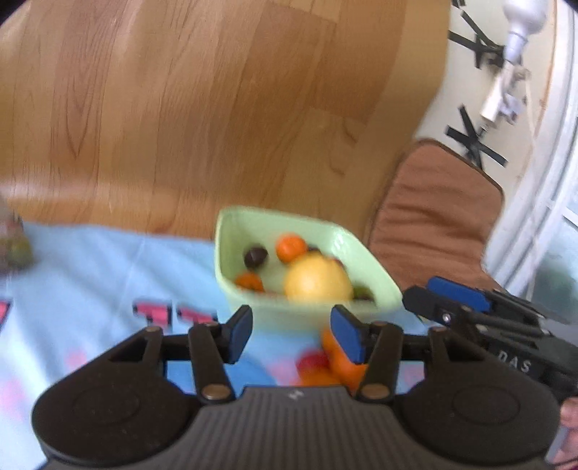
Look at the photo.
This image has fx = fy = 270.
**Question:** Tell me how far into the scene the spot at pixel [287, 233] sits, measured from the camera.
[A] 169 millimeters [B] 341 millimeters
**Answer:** B

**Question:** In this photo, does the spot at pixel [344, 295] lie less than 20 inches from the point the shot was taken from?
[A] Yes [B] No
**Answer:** A

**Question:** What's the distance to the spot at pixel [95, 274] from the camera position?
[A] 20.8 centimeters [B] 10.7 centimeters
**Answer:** A

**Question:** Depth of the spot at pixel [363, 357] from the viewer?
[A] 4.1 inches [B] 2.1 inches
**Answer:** A

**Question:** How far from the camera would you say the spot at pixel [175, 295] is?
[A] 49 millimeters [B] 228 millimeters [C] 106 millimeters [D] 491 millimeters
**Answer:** B

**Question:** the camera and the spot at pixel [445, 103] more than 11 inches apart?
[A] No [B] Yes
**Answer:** B

